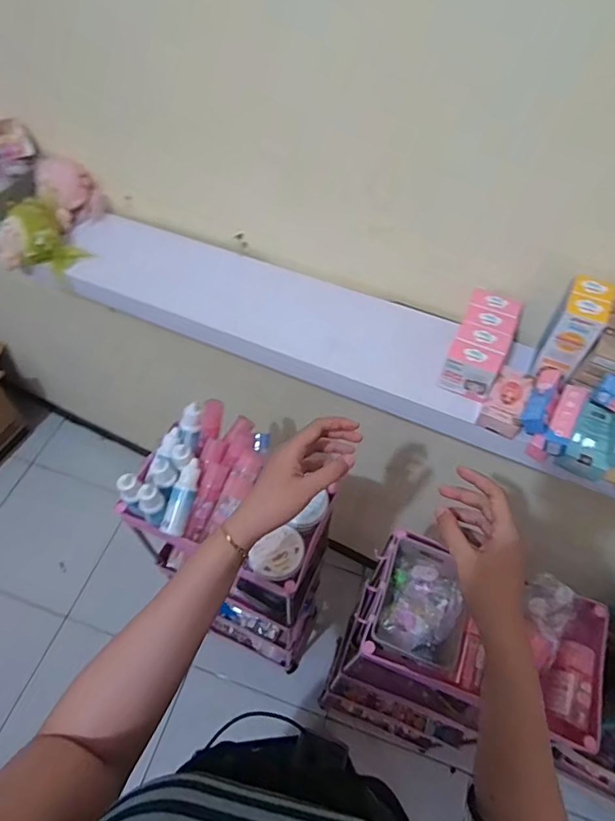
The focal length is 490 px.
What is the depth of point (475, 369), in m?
0.583
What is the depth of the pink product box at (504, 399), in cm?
59.4
